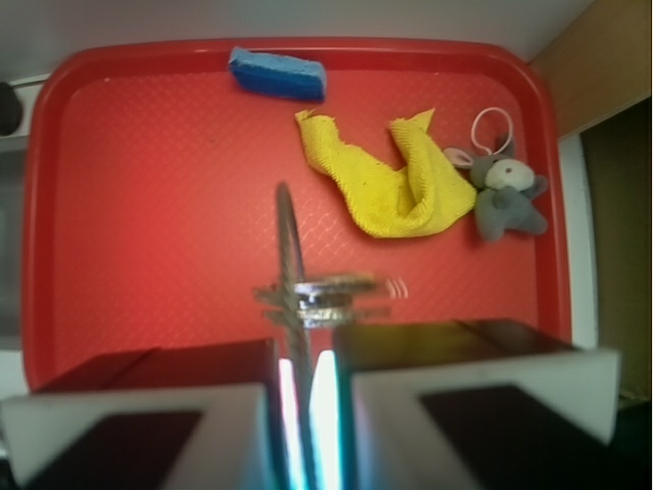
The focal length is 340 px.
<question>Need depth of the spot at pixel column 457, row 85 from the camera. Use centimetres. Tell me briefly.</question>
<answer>26.9 cm, roughly.</answer>
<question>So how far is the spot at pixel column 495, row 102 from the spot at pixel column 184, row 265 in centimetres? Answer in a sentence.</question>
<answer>It comes to 28.3 cm.</answer>
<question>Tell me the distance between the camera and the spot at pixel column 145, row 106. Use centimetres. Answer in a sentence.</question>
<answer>It's 26.0 cm away.</answer>
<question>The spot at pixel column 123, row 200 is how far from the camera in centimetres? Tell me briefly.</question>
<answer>Close to 25.5 cm.</answer>
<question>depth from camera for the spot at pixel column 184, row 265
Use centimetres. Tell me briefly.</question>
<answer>Around 25.3 cm.</answer>
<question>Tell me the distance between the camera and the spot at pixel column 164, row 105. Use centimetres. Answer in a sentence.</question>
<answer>It's roughly 26.1 cm from the lens.</answer>
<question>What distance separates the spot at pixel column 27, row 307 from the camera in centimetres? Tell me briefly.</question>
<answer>Depth: 23.9 cm.</answer>
